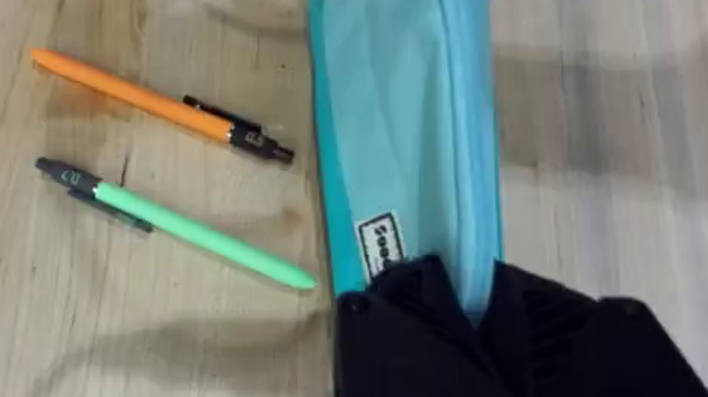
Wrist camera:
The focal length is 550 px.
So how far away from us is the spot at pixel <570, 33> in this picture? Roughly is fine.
13 in
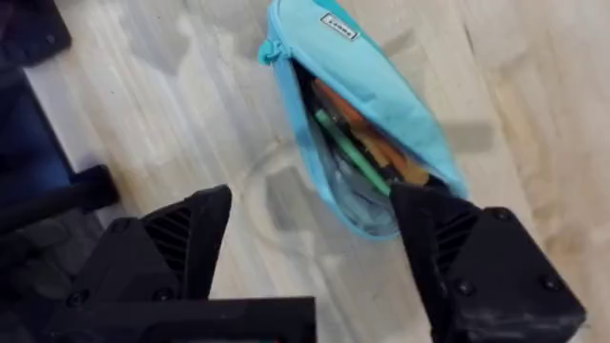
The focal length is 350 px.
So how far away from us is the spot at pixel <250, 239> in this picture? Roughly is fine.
15 in
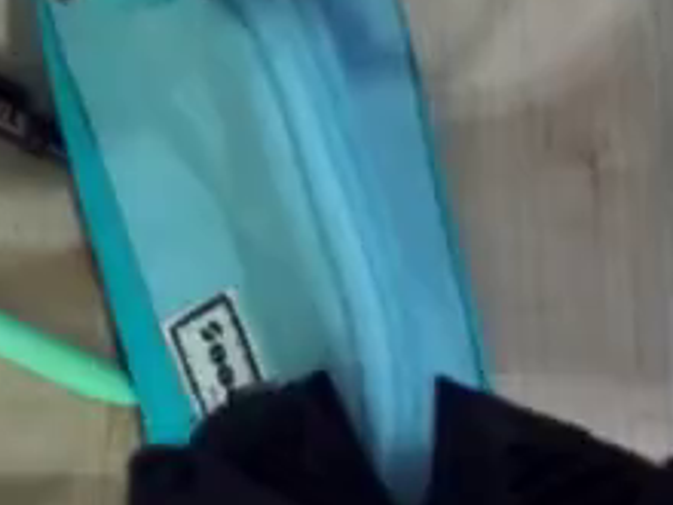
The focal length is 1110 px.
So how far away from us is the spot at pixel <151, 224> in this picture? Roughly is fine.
9 in
